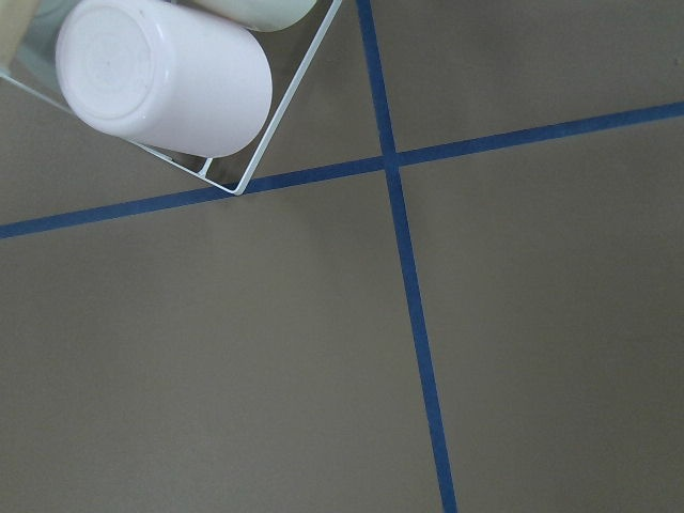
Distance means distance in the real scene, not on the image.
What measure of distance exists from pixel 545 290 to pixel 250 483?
0.837 feet

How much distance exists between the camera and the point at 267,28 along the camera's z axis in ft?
0.906

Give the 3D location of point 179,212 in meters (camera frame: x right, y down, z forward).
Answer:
(-0.119, -0.035, 0.363)

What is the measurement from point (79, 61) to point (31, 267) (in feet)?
0.744

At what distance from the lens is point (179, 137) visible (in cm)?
23.0

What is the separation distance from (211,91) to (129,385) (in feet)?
0.799

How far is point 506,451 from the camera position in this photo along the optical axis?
35.5 cm

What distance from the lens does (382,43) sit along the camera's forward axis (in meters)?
0.353

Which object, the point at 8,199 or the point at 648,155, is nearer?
the point at 648,155

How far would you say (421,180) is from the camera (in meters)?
0.353

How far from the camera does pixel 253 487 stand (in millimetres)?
365

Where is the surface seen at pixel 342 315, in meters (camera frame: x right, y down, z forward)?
(0.000, 0.041, 0.359)

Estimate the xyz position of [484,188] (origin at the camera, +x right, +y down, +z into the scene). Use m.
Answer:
(0.100, -0.050, 0.351)

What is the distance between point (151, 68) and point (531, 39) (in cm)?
26.9

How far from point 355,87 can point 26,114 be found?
24.5 centimetres

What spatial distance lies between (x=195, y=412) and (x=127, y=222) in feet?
0.484

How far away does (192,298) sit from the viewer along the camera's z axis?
36.4 centimetres

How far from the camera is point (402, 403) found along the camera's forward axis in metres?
0.358

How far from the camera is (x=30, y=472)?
0.374m
